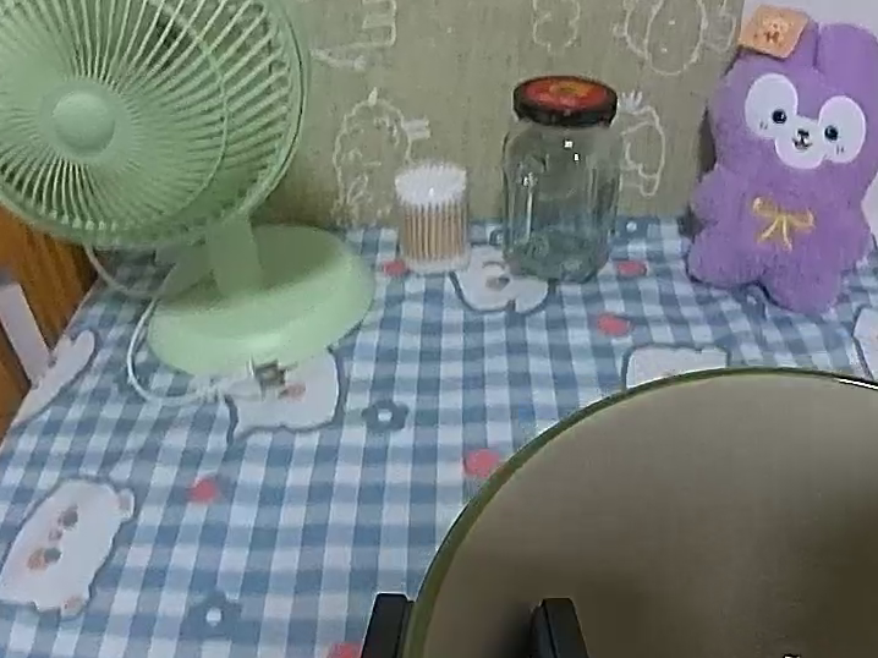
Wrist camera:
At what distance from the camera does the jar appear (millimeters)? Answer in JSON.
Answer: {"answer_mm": 478}
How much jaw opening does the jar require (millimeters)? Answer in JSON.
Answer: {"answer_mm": 79}
